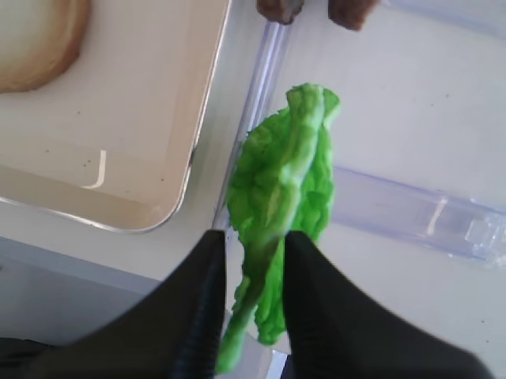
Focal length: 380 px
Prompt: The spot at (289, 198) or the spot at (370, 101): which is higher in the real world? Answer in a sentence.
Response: It's the spot at (289, 198).

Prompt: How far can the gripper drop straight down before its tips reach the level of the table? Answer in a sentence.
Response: The tips are 11.4 cm up.

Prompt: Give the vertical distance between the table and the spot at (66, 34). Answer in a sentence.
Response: It's 1.5 cm up.

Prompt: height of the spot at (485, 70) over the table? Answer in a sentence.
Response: It's 0.0 cm up.

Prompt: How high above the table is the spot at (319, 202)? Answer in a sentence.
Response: Its height is 10.0 cm.

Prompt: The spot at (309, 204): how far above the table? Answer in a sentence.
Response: It's 9.9 cm up.

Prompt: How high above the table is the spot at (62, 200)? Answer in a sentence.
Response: Its height is 1.6 cm.

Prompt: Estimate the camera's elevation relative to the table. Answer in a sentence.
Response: The camera is at 22.9 cm.

